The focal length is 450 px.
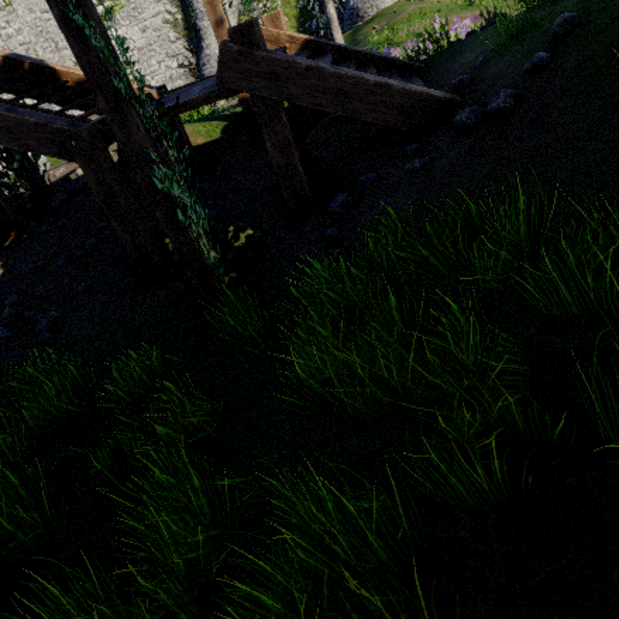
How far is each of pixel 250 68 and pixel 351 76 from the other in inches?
51.2

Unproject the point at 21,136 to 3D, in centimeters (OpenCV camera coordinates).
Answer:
(-420, -253, 624)

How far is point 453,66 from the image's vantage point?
706 centimetres

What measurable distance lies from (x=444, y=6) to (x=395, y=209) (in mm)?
18988

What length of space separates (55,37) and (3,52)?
2664 cm

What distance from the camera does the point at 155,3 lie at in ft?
89.7

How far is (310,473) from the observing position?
3.11m

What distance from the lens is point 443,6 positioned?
1911cm

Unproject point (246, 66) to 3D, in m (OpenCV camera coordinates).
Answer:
(-0.83, -3.11, 5.59)

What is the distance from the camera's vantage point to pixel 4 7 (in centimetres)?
2775

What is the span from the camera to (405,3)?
21.7 metres

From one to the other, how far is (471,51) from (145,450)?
24.2 feet

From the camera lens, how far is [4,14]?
1102 inches

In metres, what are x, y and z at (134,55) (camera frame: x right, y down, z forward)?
(-11.90, -17.23, 29.16)

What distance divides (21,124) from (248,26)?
3.57 meters

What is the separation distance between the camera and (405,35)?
1432 centimetres

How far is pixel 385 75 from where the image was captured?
7887mm
